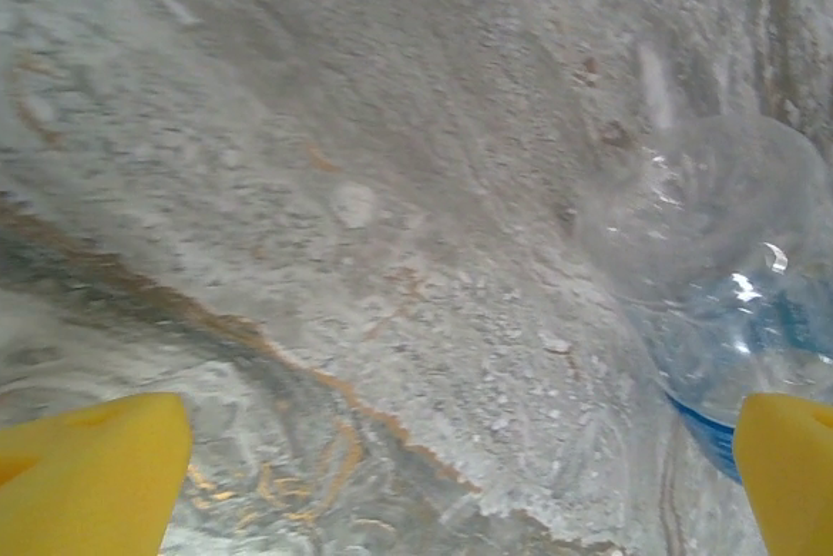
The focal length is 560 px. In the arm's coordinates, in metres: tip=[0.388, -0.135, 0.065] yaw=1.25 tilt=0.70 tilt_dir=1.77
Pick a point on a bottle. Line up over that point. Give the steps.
Bottle: at (712, 235)
Going straight down, the gripper lands at: (337, 343)
Gap right in the image ≈ 0.153 m
Gap up in the image ≈ 0.012 m
Image right, in the arm's axes = (cos(yaw), sin(yaw)) = (cos(1.25), sin(1.25)) = (0.315, 0.949)
Image up, in the arm's axes = (-sin(yaw), cos(yaw)) = (-0.949, 0.315)
Move = gap right · image right + gap up · image up = 0.153 · (0.315, 0.949) + 0.012 · (-0.949, 0.315) = (0.037, 0.149) m
Goal = tip + move = (0.388, -0.135) + (0.037, 0.149) = (0.425, 0.014) m
Distance to move = √(0.037² + 0.149²) = 0.154 m
Already lined up (within 0.02 m)? 0.154 ≥ 0.02, so no
